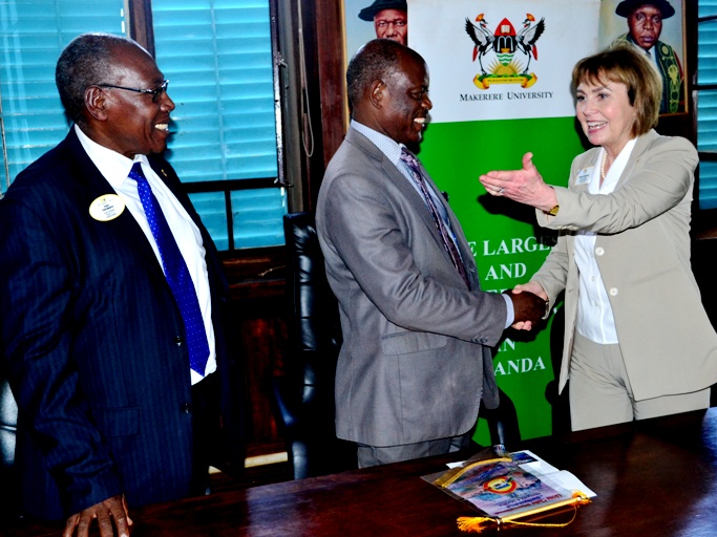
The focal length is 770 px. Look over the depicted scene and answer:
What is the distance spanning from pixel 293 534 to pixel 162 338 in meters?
0.62

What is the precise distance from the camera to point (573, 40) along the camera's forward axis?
11.0ft

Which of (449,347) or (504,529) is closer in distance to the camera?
(504,529)

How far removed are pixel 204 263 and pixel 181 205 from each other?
0.20 m

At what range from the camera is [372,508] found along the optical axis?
1.59 metres

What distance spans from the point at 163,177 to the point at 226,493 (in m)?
0.95

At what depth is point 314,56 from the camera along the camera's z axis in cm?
333

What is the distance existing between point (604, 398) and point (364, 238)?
929mm

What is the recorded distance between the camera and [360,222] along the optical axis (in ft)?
6.99

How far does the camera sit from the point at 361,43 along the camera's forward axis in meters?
3.14

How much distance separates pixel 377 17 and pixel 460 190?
792mm

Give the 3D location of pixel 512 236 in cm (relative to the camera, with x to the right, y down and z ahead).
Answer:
(68, -14, 338)

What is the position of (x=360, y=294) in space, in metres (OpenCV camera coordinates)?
(0.01, 0.08, 2.25)

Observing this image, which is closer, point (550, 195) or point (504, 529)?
point (504, 529)

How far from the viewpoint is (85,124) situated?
1.95 meters

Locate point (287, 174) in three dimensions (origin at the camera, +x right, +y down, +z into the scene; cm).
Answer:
(-36, -47, 386)

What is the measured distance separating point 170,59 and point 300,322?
5.55 feet

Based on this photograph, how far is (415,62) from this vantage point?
2353mm

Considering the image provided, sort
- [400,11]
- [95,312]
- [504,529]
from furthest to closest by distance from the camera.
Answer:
[400,11]
[95,312]
[504,529]

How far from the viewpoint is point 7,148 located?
11.1 feet

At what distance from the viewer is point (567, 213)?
2175 millimetres

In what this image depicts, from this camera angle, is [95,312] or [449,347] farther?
[449,347]

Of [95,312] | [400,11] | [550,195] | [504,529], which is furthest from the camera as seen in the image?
[400,11]
